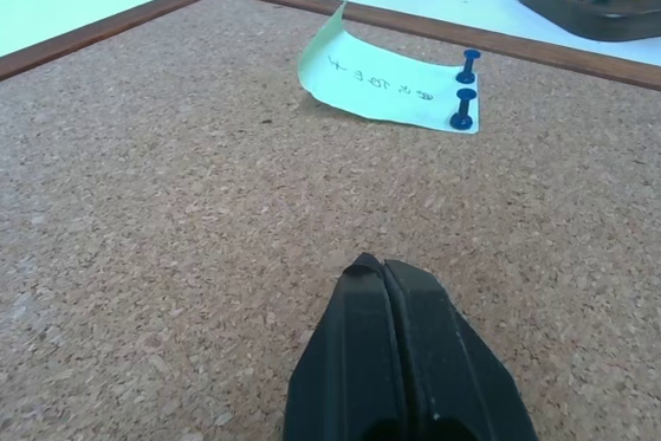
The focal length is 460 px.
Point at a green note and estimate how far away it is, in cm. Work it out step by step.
Pixel: (378, 72)
Edge pixels: (310, 41), (479, 109)
Apparent size = sqrt((479 - 310)^2 + (109 - 41)^2) = 182 px
True size: about 7.6 cm
Depth = focal length * true size / apparent size = 460 * 7.6 / 182 = 19.2 cm
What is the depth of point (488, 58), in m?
0.225
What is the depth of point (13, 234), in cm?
13.9
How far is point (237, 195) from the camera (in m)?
0.151
